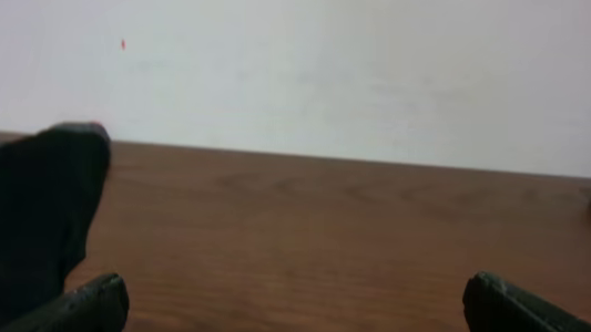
Comparing how far the surface at (292, 138) and the surface at (152, 12) are from the camera, the nearer is the surface at (152, 12).
Measured point to point, the surface at (60, 235) and the surface at (348, 219) are 36 cm apart.
The camera is separated from the surface at (426, 70) by 60 cm.
The range from the camera to the surface at (60, 235) is 41 cm.
Of the surface at (44, 172) and the surface at (314, 40), the one in front from the camera's view is the surface at (44, 172).
From where the picture was taken, the surface at (348, 219) is about 52 cm away.
A straight line from the surface at (44, 172) to the surface at (292, 138) would be 38 cm long.
